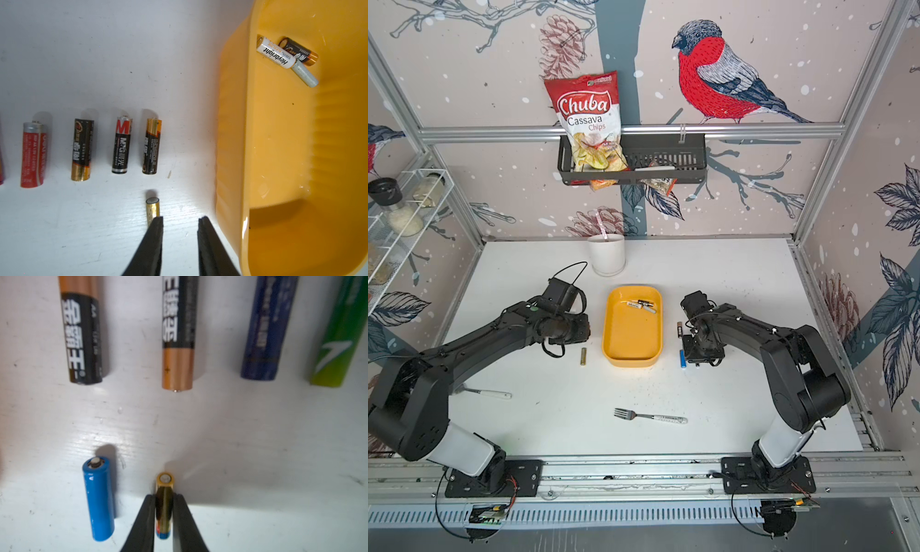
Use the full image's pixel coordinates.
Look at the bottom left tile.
The estimated depth of the gold battery located at (x=164, y=480) from the camera is 8.6cm.
To grasp the blue battery located at (x=98, y=499), the gripper must open about 1.4cm.
Straight-line distance, the blue battery located at (x=98, y=499) to the gold battery located at (x=164, y=480): 3.8cm.
